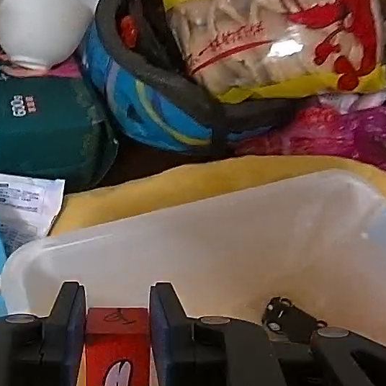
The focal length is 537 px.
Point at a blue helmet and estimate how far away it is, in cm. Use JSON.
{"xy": [153, 88], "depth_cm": 48.4}
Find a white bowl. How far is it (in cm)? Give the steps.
Location: (42, 23)
Endpoints: (0, 46), (85, 0)
Apparent size = sqrt((85 - 0)^2 + (46 - 0)^2) = 97 px
True size ≈ 9.4 cm
Depth = focal length * true size / apparent size = 537 * 9.4 / 97 = 52.0 cm
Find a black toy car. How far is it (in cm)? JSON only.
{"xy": [283, 314], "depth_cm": 42.8}
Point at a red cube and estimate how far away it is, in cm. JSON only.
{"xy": [117, 352], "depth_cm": 13.2}
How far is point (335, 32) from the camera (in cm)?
48.0
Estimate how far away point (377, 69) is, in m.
0.492
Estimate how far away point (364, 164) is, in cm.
47.6
